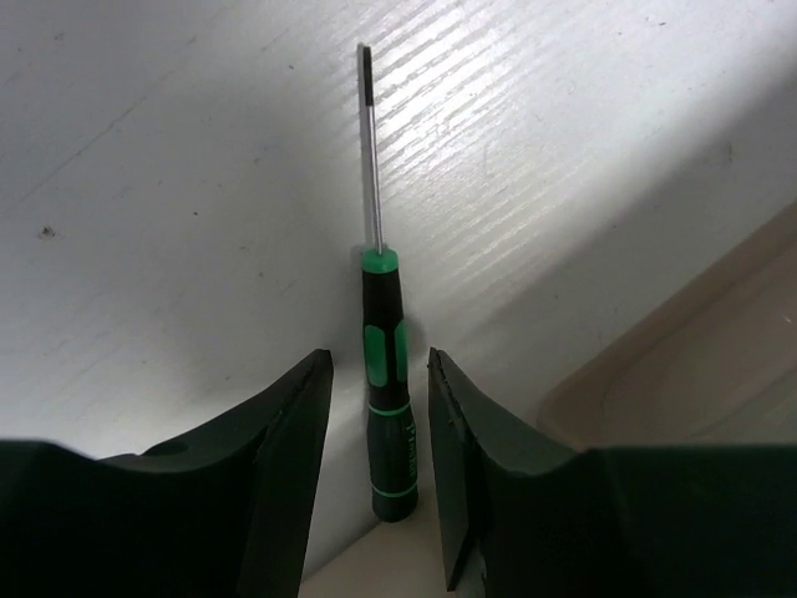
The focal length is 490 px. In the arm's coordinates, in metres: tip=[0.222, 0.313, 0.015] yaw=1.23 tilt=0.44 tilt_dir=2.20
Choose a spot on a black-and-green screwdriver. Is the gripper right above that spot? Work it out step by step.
Black-and-green screwdriver: pixel (391, 424)
Spot straight below the gripper: (378, 360)
Gap right in the picture ~ 0.003 m
Gap up in the picture ~ -0.020 m
Picture right, in the arm's axes = (cos(yaw), sin(yaw)) = (cos(1.23), sin(1.23)) = (0.334, 0.942)
Picture up, in the arm's axes = (-sin(yaw), cos(yaw)) = (-0.942, 0.334)
Move = gap right * picture right + gap up * picture up = 0.003 * (0.334, 0.942) + (-0.020) * (-0.942, 0.334) = (0.020, -0.004) m
New position = tip + move = (0.222, 0.313) + (0.020, -0.004) = (0.242, 0.309) m
Length of the move = sqrt(0.020**2 + (-0.004)**2) = 0.02040 m
Lined up (within 0.02 m)? 0.02040 >= 0.02, so no
